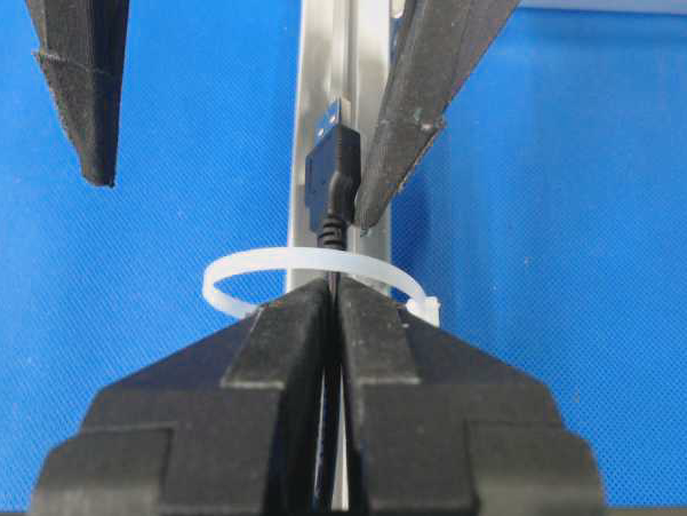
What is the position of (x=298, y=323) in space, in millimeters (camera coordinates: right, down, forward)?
(-7, 10, 119)

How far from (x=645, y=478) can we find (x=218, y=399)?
174 millimetres

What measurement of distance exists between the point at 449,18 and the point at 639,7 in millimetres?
192

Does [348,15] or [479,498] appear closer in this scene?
[479,498]

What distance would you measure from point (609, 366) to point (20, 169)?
0.664 feet

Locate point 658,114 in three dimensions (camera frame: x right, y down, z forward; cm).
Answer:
(11.3, -5.1, 26.8)

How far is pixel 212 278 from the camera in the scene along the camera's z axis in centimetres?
15.9

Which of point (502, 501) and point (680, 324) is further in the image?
point (680, 324)

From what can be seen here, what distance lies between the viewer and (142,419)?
76 millimetres

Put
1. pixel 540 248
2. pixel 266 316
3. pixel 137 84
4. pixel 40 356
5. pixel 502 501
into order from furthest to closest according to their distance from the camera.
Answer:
pixel 137 84 → pixel 540 248 → pixel 40 356 → pixel 266 316 → pixel 502 501

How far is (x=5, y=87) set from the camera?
26.6 cm

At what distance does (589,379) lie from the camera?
8.86 inches

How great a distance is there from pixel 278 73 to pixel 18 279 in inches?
4.52

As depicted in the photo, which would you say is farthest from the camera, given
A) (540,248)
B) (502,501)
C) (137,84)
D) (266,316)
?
(137,84)

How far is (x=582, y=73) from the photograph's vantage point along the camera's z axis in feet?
0.904

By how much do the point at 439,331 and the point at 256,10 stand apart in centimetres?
20.9

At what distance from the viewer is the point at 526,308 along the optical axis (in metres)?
0.234

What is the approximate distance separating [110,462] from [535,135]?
0.732ft

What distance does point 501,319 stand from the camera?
0.762 feet

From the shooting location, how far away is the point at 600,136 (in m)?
0.264

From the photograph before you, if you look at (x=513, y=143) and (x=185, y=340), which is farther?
(x=513, y=143)

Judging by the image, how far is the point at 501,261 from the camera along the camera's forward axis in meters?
0.241

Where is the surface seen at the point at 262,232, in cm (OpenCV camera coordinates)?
(-2.7, -0.8, 24.4)
